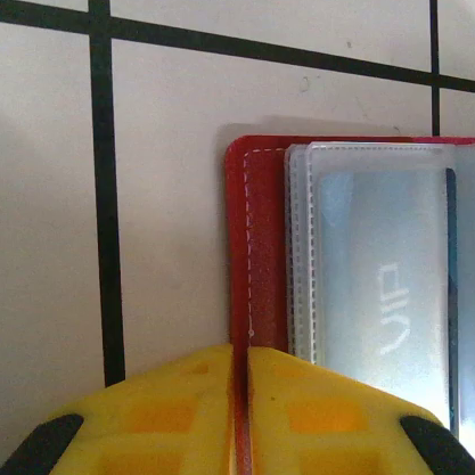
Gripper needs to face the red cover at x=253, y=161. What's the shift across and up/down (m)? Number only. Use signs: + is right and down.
0.003, -0.039
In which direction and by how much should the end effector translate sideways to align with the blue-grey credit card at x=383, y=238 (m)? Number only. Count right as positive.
0.033
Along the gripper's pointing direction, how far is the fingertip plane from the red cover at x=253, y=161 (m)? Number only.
0.019
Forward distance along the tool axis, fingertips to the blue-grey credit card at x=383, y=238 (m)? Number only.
0.019
